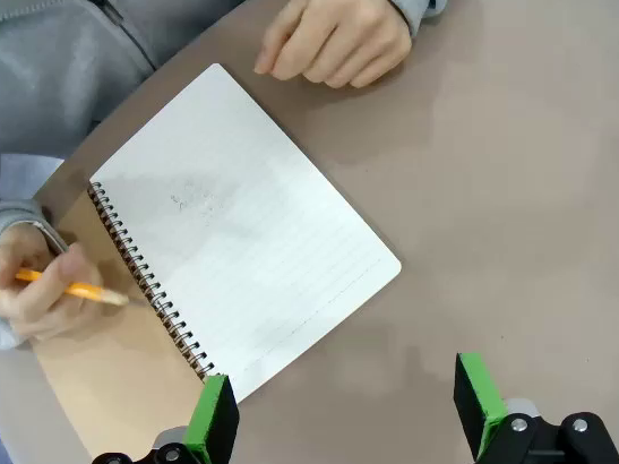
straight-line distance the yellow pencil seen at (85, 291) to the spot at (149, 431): 11.2 cm
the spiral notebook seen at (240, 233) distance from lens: 26.4 cm
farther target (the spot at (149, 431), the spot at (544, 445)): the spot at (149, 431)
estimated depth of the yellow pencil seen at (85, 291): 22.7 cm
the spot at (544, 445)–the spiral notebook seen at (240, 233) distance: 21.5 cm
